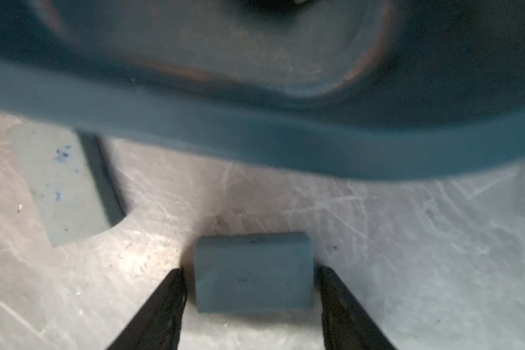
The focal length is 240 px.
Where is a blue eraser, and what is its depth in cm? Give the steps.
Location: (253, 272)
Edges: (194, 276), (314, 270)
Size in pixels = √((314 - 194)² + (276 - 270)²) = 120 px
Real size ≈ 4.5 cm
Depth = focal length × real size / size in pixels = 240 × 4.5 / 120 = 9.0 cm
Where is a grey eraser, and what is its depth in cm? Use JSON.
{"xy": [60, 155], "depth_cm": 8.5}
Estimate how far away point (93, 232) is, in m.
0.087
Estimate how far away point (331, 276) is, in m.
0.086
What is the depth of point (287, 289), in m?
0.088
